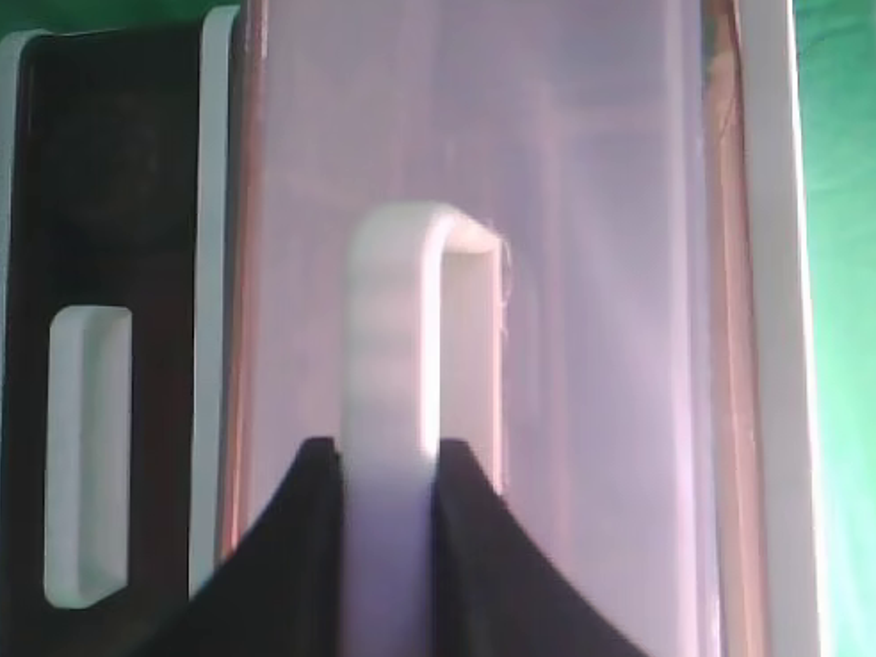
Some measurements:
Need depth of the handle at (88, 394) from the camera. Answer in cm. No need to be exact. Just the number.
30
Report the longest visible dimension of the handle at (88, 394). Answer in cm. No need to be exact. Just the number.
10
